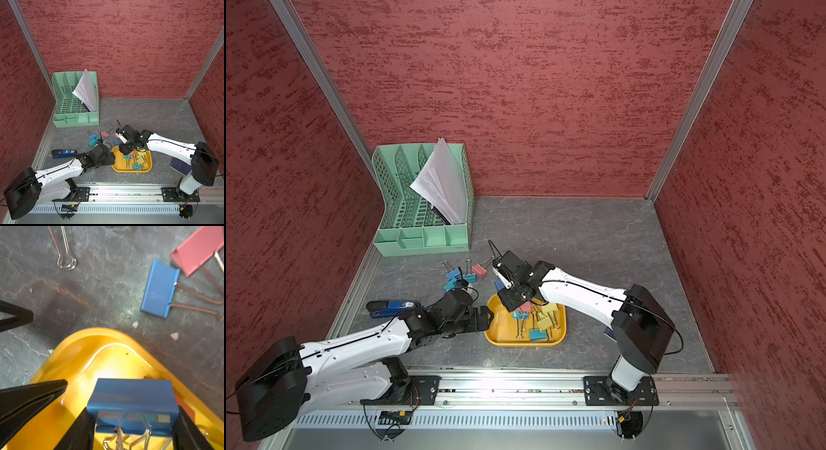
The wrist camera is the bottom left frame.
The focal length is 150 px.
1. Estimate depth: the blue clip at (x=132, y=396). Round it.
Around 9 centimetres
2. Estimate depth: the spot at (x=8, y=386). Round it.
Around 23 centimetres
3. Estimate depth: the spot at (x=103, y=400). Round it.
Around 9 centimetres
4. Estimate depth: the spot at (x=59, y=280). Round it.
Around 20 centimetres
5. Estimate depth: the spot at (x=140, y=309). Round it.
Around 17 centimetres
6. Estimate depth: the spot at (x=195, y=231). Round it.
Around 15 centimetres
